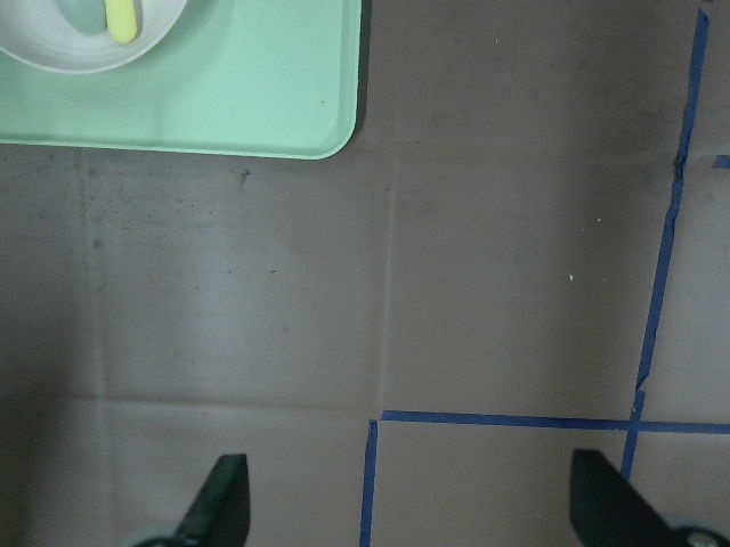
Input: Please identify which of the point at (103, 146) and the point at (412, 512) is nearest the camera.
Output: Of the point at (103, 146) and the point at (412, 512), nearest the camera position is the point at (103, 146).
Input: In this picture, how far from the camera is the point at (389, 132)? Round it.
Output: In this image, the depth of the point at (389, 132) is roughly 42cm.
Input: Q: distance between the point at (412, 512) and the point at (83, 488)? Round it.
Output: The point at (412, 512) and the point at (83, 488) are 31cm apart.
